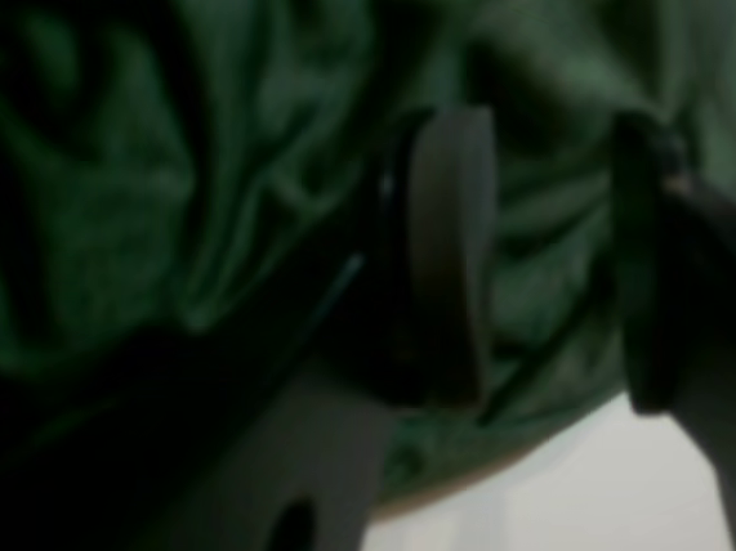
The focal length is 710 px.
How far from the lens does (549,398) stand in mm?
182

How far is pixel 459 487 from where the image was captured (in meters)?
0.187

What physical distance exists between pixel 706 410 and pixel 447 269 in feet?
0.119

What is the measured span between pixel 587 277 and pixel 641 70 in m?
0.064

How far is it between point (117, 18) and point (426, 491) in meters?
0.134

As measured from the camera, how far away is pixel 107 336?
172 millimetres

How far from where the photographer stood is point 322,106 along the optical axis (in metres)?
0.182

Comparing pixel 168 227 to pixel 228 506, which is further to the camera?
pixel 168 227

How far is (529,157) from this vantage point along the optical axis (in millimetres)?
185

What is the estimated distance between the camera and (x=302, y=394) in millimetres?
74

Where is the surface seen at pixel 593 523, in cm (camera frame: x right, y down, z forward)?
(6.1, 6.7, 18.8)

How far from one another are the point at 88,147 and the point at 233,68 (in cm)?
3.5

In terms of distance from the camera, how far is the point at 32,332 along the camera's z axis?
0.171 m

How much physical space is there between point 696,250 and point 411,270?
0.114 feet

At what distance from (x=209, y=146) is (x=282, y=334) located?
0.362 feet

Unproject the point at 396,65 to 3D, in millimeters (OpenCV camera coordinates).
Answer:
(7, -55, 184)

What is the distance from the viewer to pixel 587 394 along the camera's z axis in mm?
184

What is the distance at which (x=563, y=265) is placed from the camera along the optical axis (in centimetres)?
18.5

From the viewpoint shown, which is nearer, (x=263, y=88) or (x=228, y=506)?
(x=228, y=506)

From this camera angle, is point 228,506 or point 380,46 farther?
point 380,46

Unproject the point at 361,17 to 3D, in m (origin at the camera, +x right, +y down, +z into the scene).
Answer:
(-0.001, -0.066, 0.183)
